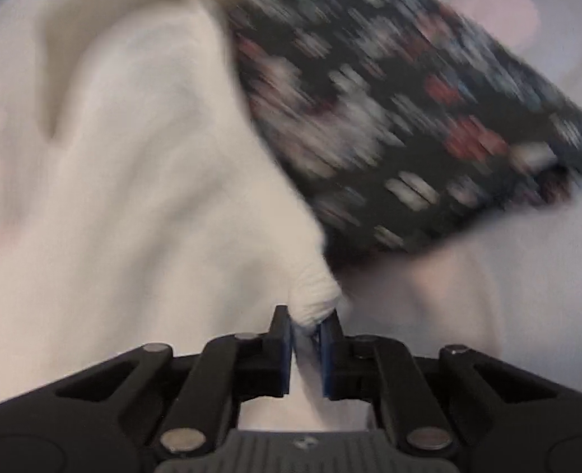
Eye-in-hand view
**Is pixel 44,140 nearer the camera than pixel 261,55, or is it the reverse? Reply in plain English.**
From the camera's viewpoint, the closer of pixel 44,140 and pixel 261,55 is pixel 261,55.

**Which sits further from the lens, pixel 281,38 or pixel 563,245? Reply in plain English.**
Of pixel 563,245 and pixel 281,38, the more remote from the camera is pixel 281,38.

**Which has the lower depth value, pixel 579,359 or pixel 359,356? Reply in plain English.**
Of pixel 579,359 and pixel 359,356, the camera is closer to pixel 359,356.

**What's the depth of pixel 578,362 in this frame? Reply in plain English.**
The camera is separated from pixel 578,362 by 0.164 meters.

